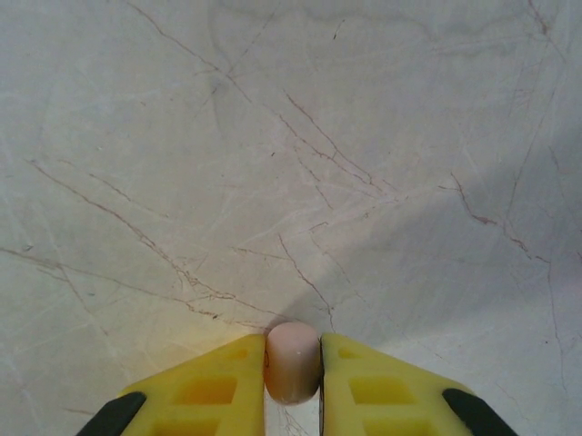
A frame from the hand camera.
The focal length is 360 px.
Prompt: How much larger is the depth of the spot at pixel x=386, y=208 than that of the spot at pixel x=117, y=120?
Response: 1.2 inches

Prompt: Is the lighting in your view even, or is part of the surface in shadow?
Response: The lighting is uneven, with a shadow falling across part of the surface.

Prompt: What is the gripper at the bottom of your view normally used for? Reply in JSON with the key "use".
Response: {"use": "grasping and holding objects"}

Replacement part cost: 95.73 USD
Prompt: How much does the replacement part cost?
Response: The replacement part costs 95.73 USD.

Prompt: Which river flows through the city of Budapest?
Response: The Danube

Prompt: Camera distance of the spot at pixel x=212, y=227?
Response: 3.1 inches

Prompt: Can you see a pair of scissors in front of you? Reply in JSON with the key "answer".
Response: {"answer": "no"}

